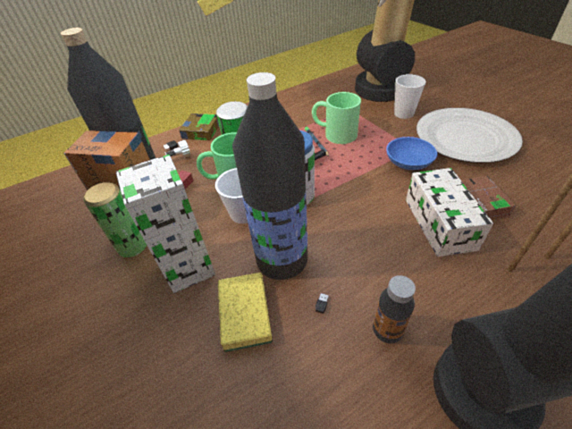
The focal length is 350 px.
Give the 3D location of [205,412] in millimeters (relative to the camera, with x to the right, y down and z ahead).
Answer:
(-100, 245, 427)

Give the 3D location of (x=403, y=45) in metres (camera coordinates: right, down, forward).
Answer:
(0.285, -0.411, 0.838)

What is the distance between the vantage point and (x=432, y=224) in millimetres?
568

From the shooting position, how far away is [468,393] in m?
0.389

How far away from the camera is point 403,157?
74.8 centimetres

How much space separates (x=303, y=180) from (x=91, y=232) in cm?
45.2

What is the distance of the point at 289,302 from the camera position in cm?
52.6

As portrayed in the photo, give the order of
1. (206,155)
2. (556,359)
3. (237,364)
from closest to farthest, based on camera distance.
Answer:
(556,359) < (237,364) < (206,155)

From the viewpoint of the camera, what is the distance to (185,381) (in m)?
0.455

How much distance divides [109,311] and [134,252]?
0.106 m

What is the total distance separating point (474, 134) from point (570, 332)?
2.146 feet

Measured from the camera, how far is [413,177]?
2.018ft

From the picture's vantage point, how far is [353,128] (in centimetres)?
78.2

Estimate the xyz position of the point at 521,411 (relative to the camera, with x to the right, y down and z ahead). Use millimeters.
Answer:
(257, 215, 376)

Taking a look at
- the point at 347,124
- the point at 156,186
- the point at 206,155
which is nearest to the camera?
the point at 156,186

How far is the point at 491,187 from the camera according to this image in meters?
0.634

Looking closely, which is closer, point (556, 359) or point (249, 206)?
point (556, 359)

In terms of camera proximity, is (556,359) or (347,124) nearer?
(556,359)

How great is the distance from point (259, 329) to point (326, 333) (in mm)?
96

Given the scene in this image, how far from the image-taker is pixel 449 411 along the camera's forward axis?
397mm

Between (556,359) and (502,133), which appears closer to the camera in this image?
(556,359)

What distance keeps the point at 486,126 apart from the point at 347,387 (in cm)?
68.5

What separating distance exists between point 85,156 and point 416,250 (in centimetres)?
55.5
